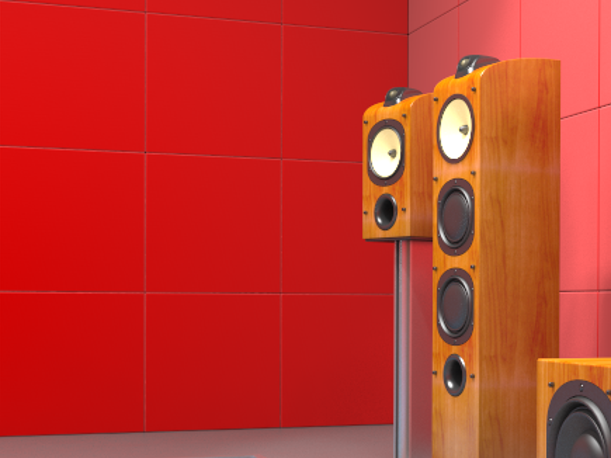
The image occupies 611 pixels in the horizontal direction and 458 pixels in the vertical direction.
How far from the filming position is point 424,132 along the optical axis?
11.0 ft

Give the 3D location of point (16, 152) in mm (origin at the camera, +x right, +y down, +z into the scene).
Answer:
(-991, -259, 4422)

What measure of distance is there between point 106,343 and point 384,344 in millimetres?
1041

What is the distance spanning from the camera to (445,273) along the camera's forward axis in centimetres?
293

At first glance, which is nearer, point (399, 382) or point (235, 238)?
point (399, 382)

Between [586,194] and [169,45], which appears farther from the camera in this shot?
[169,45]

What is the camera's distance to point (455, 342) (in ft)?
9.46

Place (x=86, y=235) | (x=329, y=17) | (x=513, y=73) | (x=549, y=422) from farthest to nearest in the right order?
1. (x=329, y=17)
2. (x=86, y=235)
3. (x=513, y=73)
4. (x=549, y=422)

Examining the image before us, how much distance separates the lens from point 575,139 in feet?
11.5

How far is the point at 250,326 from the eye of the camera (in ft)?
15.1

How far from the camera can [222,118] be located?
4625 millimetres

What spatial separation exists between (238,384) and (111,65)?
4.02 feet

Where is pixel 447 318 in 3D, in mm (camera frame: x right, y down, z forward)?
(334, 210, 2909)

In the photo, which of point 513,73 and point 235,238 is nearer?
point 513,73

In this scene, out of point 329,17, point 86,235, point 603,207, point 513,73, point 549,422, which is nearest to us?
point 549,422

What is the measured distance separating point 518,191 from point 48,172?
210 cm

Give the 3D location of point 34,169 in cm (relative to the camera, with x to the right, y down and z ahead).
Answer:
(-93, -20, 443)

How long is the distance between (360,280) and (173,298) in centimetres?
71

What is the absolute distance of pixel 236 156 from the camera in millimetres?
4634

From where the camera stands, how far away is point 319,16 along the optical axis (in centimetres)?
475

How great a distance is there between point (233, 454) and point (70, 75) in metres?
1.52

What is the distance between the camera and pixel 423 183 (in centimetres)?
334

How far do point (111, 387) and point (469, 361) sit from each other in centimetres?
196
